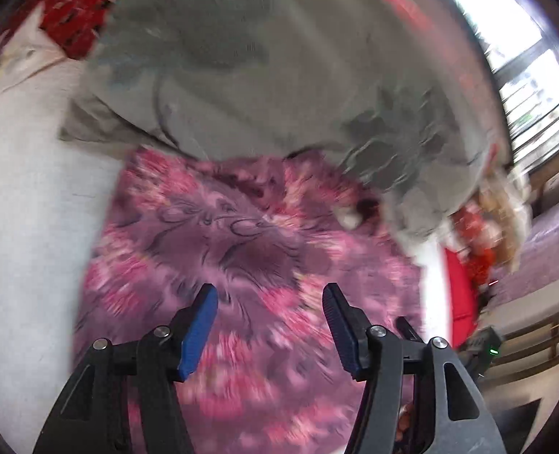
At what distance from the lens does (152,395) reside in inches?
1.64

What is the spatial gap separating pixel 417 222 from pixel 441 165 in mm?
122

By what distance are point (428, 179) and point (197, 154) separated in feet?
1.009

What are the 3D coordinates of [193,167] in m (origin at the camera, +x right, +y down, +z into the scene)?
(-0.068, -0.047, 0.163)

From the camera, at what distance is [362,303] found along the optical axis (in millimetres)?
204

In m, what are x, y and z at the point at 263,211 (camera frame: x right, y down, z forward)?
(-0.013, -0.013, 0.185)

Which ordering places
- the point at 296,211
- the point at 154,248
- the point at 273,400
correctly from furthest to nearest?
the point at 296,211
the point at 154,248
the point at 273,400

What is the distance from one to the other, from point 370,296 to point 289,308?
104 mm

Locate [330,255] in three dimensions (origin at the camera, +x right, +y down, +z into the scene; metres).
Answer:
(0.048, 0.027, 0.203)

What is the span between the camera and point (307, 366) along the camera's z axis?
13.9 centimetres

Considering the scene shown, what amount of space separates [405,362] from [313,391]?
0.323 feet

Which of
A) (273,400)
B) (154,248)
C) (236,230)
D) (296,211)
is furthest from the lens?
(296,211)

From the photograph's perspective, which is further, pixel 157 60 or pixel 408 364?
pixel 157 60

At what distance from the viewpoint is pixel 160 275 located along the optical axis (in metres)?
0.133

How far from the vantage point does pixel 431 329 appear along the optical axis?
341mm

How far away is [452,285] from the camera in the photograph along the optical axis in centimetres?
54.3

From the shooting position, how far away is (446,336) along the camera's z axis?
0.391m

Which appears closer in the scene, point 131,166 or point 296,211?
point 131,166

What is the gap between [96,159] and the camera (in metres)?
0.141

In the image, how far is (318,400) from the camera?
0.415ft

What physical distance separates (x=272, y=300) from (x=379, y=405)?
0.123 meters

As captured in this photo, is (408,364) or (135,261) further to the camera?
(135,261)

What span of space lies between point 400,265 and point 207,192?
280 mm
